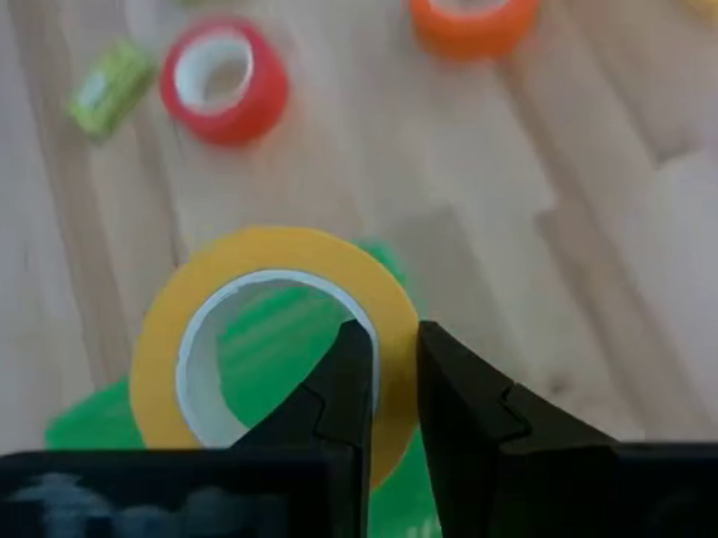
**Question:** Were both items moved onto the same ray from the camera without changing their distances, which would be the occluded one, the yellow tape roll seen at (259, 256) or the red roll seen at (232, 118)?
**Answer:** the red roll

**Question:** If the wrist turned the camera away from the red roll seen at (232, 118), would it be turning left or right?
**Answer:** right

